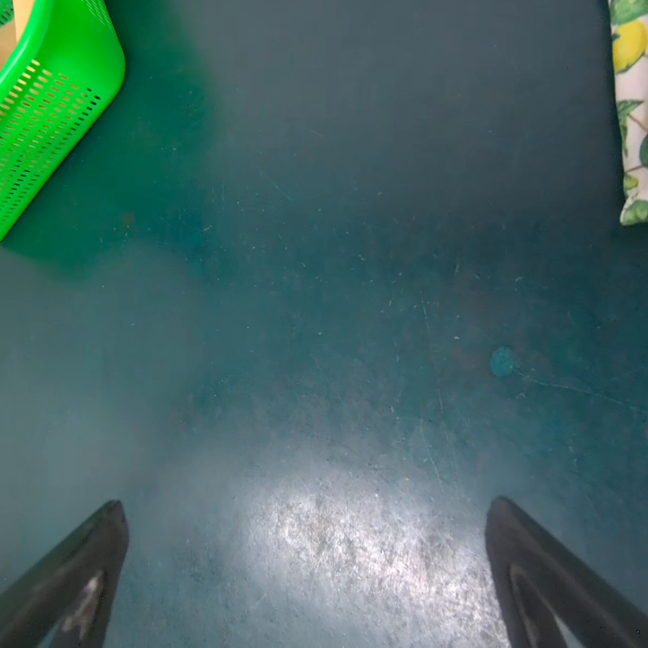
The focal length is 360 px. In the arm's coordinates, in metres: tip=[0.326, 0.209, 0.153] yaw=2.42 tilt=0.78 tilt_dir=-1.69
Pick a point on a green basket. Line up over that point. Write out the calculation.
Green basket: at (54, 88)
Where the gripper would land: (413, 438)
Offset right in the image: about -0.290 m
Offset up in the image: about 0.278 m
Image right, in the arm's axes = (cos(yaw), sin(yaw)) = (cos(2.42), sin(2.42)) = (-0.751, 0.661)
Image up, in the arm's axes = (-sin(yaw), cos(yaw)) = (-0.661, -0.751)
Move = offset right * image right + offset up * image up = -0.290 * (-0.751, 0.661) + 0.278 * (-0.661, -0.751) = (0.034, -0.400) m
Target = tip + move = (0.326, 0.209) + (0.034, -0.400) = (0.360, -0.191) m
Length of the move = sqrt(0.034^2 + (-0.400)^2) = 0.401 m
Already lined up (within 0.02 m)? 0.401 >= 0.02, so no
